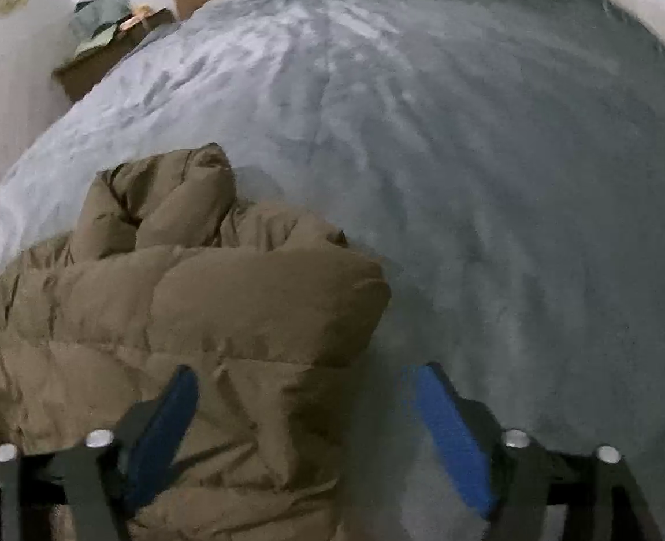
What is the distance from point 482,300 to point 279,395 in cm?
17.1

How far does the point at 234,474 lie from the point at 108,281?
153mm

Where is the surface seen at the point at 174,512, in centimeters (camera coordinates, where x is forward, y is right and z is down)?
(13.8, -7.8, 12.3)

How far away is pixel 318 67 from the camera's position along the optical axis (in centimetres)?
55.7

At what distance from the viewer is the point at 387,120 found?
0.415 meters

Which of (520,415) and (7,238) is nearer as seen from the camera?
(520,415)

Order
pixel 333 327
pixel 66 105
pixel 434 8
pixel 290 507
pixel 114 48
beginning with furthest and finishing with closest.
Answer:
pixel 66 105
pixel 114 48
pixel 434 8
pixel 333 327
pixel 290 507

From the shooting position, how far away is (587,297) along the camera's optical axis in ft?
0.758

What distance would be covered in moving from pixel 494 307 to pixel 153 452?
24.4cm

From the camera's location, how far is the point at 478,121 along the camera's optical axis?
387 millimetres

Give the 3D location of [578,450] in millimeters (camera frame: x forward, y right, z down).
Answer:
(170, 162, 114)

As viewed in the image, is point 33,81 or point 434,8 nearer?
point 434,8

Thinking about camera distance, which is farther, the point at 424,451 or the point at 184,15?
the point at 184,15

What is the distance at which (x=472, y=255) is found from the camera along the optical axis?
0.917ft

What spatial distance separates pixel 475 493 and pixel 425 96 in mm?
480

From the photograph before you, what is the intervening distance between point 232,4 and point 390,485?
4.662 ft

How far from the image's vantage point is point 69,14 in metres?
1.348

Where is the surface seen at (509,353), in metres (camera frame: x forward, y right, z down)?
(0.225, 0.125, 0.057)

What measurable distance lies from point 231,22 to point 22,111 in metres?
1.350

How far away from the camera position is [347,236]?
0.313m

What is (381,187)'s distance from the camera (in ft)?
1.126

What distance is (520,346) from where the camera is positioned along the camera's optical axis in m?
0.226

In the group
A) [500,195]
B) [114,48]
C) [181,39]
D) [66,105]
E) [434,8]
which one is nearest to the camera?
[500,195]
